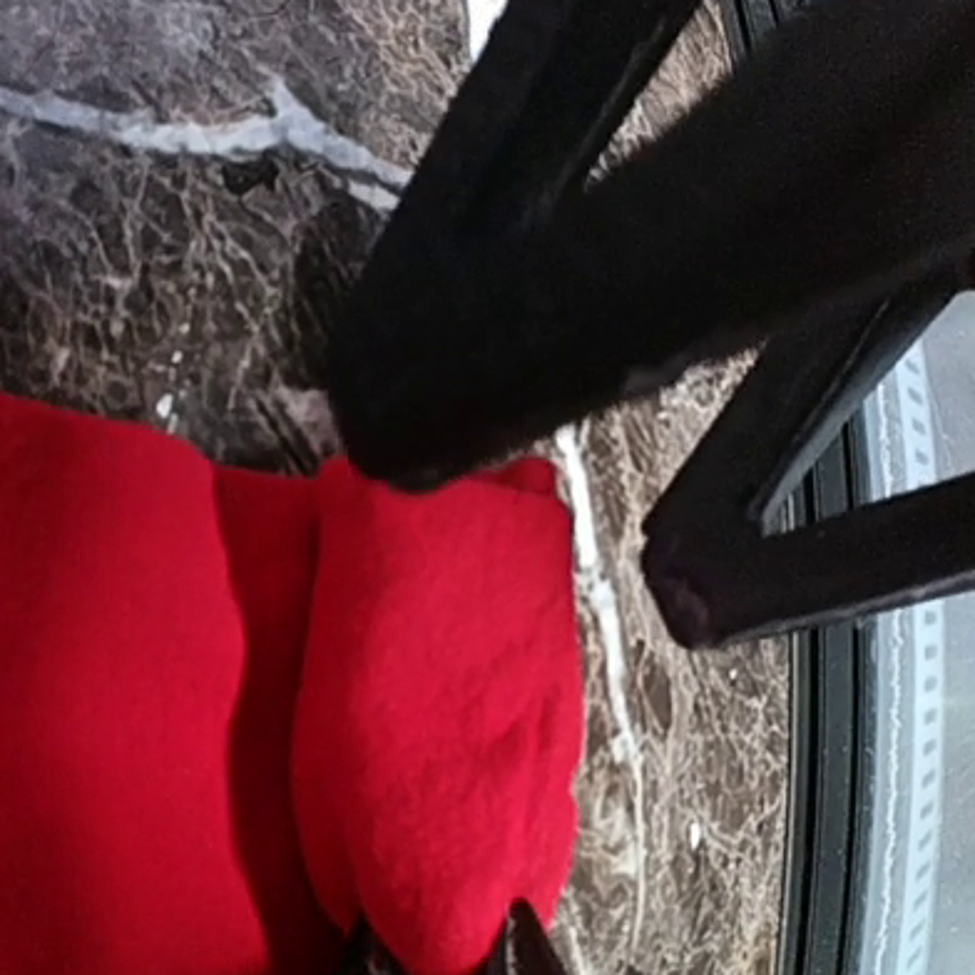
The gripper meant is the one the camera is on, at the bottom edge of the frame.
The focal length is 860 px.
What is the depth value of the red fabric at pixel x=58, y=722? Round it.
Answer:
7cm
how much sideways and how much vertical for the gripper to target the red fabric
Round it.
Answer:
left 4cm, then up 3cm
